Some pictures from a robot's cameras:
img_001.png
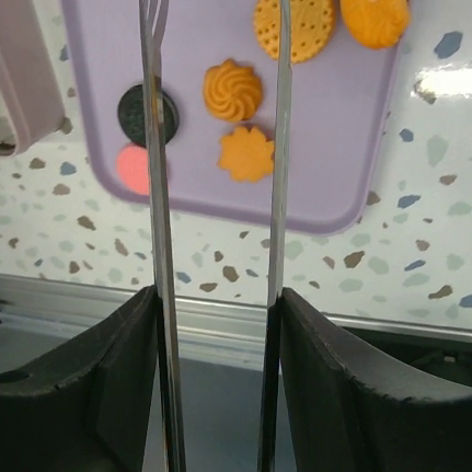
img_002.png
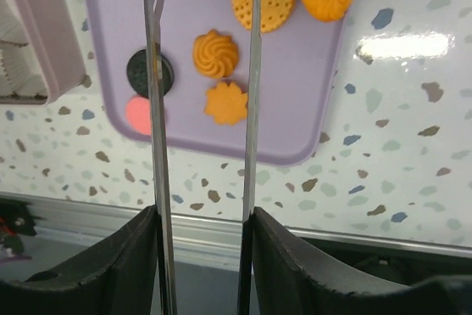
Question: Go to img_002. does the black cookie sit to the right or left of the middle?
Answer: left

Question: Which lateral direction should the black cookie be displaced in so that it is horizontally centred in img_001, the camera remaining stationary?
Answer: right

